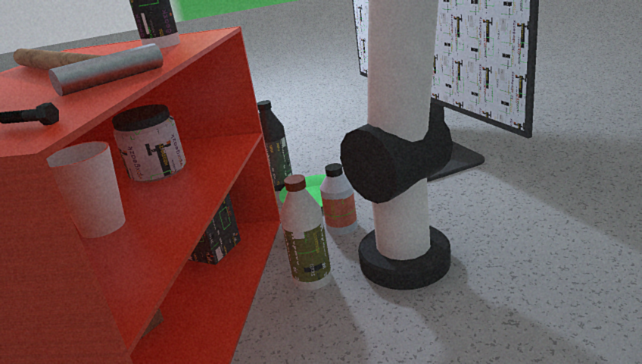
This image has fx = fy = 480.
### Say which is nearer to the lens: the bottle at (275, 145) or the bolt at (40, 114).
bolt

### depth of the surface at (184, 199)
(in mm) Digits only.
647

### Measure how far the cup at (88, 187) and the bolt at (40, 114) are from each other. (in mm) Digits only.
196

